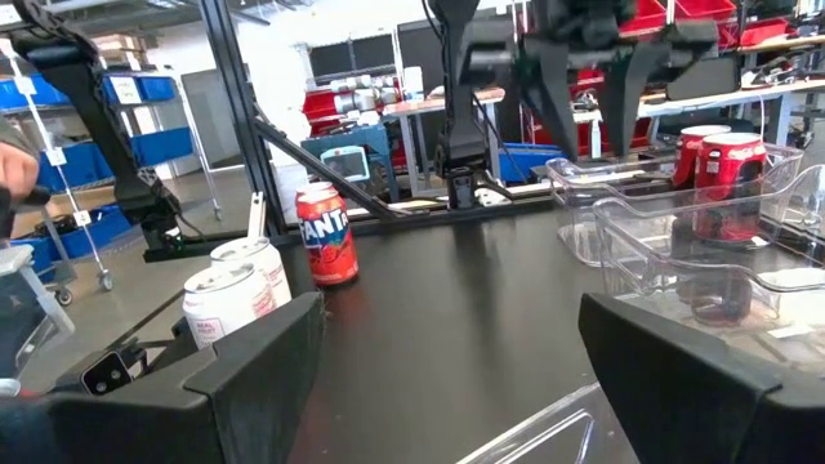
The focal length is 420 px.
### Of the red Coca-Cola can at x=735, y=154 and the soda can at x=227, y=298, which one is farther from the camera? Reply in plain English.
Comparing the soda can at x=227, y=298 with the red Coca-Cola can at x=735, y=154, the object at greater depth is the red Coca-Cola can.

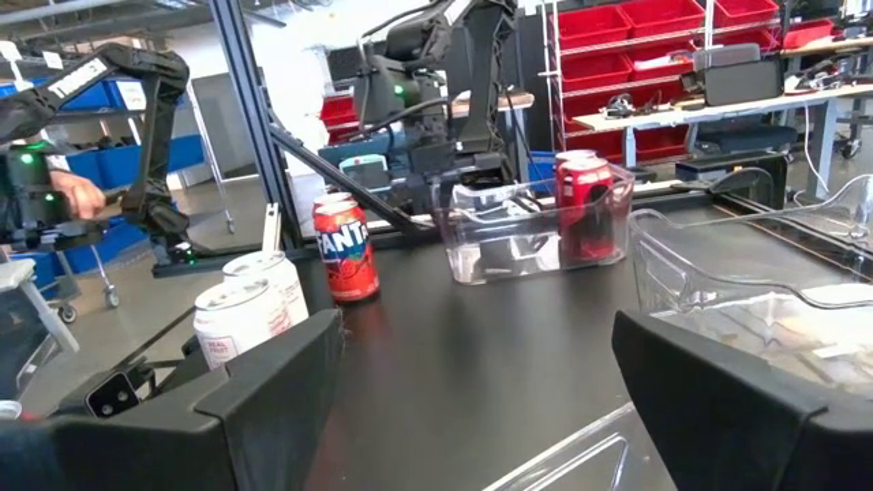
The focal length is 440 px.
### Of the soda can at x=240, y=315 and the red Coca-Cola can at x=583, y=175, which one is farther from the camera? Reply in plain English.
Comparing the red Coca-Cola can at x=583, y=175 with the soda can at x=240, y=315, the object at greater depth is the red Coca-Cola can.

